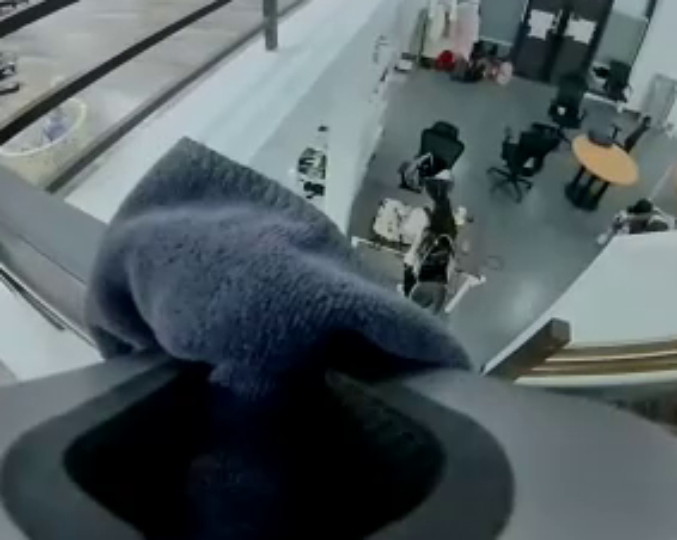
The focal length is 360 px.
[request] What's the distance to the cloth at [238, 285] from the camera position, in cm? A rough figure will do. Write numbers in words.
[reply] nine centimetres
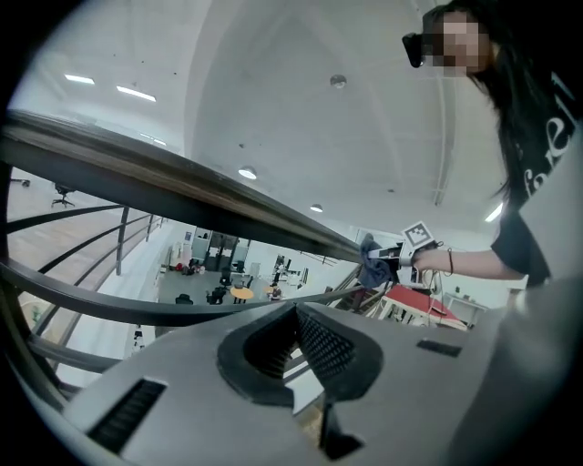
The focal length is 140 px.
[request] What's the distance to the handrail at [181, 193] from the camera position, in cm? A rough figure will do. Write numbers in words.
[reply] sixteen centimetres
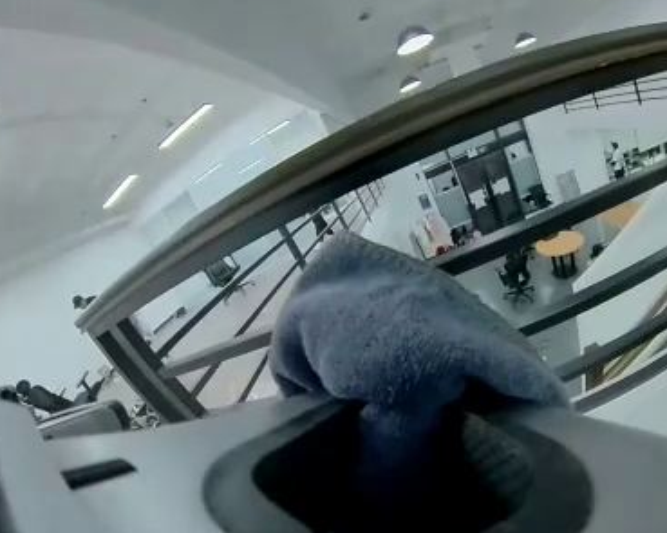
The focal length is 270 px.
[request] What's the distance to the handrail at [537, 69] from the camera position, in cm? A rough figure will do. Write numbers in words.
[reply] twenty-five centimetres
